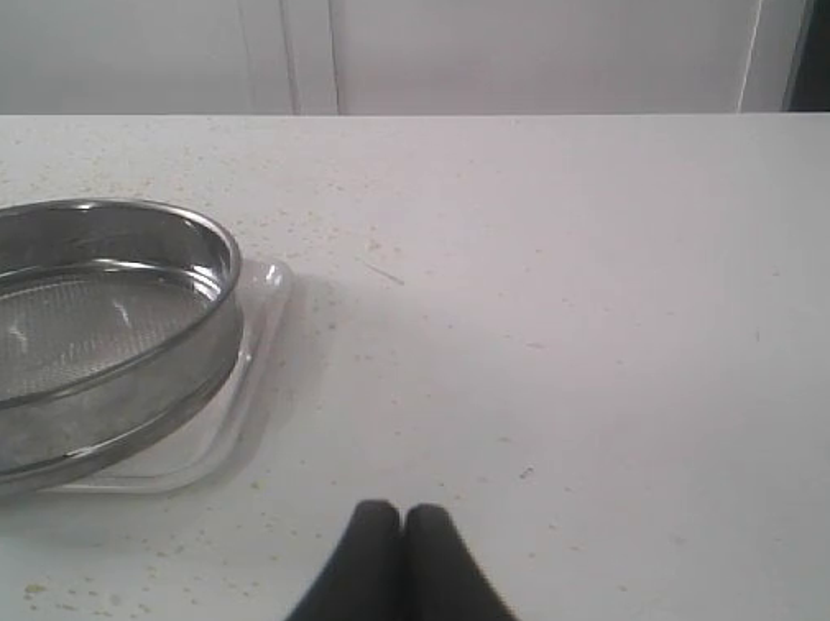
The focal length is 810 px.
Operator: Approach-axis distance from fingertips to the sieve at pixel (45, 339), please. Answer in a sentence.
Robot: To be level with the sieve at pixel (45, 339), the gripper must still advance 32.2 cm.
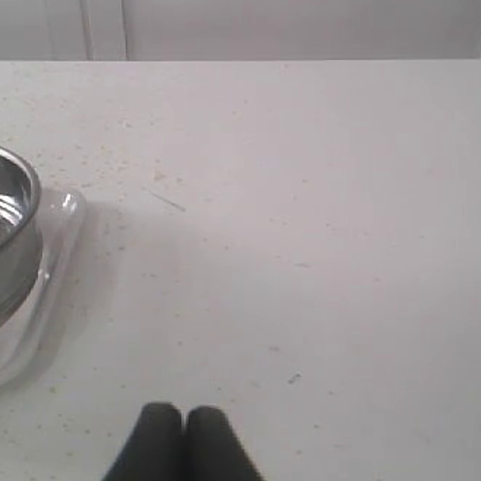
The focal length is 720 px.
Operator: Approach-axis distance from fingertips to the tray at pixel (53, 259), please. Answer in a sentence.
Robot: To be level with the tray at pixel (53, 259), the gripper must still advance 30.9 cm.
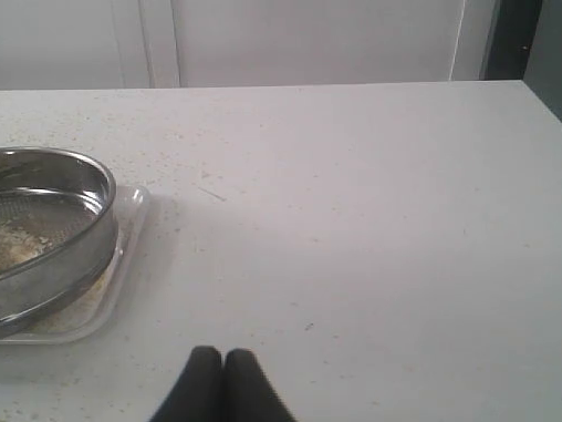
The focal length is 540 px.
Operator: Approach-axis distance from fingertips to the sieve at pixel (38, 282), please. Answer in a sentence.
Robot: To be level with the sieve at pixel (38, 282), the gripper must still advance 21.2 cm.
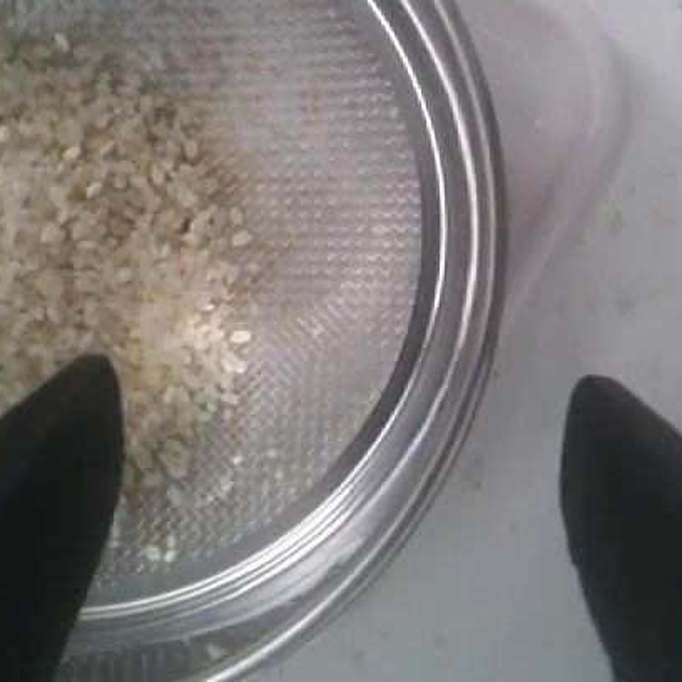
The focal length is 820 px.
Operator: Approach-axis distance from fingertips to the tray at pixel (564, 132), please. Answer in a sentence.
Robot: To be level with the tray at pixel (564, 132), the gripper must still advance 11.2 cm.
